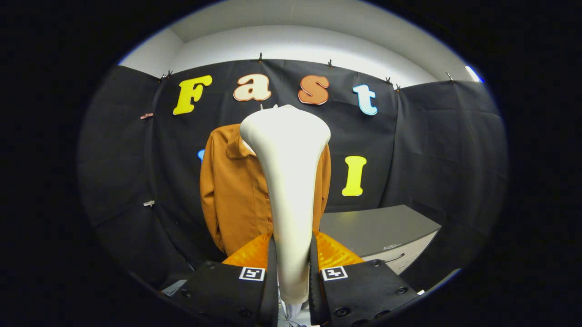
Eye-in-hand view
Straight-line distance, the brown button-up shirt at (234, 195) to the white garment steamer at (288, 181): 38.4 cm.
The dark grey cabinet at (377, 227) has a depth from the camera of 46.4 cm.
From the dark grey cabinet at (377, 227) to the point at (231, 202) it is 53.6 cm.
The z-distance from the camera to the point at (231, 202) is 43.5 cm.
